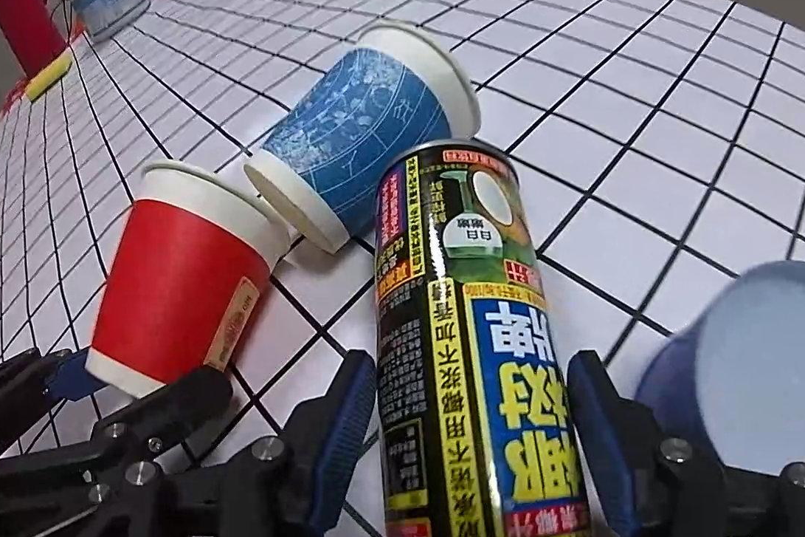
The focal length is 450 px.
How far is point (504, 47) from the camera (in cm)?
27.2
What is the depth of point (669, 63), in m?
0.245
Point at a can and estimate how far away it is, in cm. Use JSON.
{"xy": [476, 363], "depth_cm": 10.1}
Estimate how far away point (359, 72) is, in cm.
16.5
